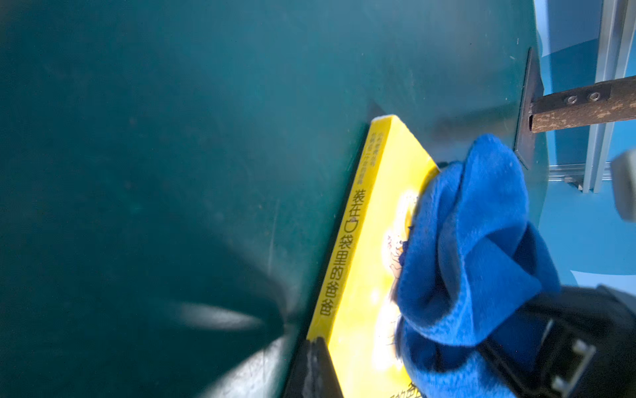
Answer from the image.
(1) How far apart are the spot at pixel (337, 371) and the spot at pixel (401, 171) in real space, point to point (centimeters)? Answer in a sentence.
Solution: The straight-line distance between the spot at pixel (337, 371) and the spot at pixel (401, 171) is 9.0 cm.
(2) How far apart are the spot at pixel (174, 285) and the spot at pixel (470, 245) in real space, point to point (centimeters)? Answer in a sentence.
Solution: The straight-line distance between the spot at pixel (174, 285) and the spot at pixel (470, 245) is 13.7 cm.
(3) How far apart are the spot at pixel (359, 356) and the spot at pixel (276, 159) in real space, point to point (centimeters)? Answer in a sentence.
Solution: The straight-line distance between the spot at pixel (359, 356) and the spot at pixel (276, 159) is 8.9 cm.
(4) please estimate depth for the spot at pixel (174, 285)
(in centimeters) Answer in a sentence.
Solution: Measured from the camera, the spot at pixel (174, 285) is 6.9 cm away.
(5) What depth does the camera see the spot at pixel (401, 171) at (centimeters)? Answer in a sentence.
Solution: Along the camera's viewing axis, the spot at pixel (401, 171) is 11.2 cm out.
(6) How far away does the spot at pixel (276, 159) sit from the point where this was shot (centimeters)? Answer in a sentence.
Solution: Along the camera's viewing axis, the spot at pixel (276, 159) is 8.7 cm out.
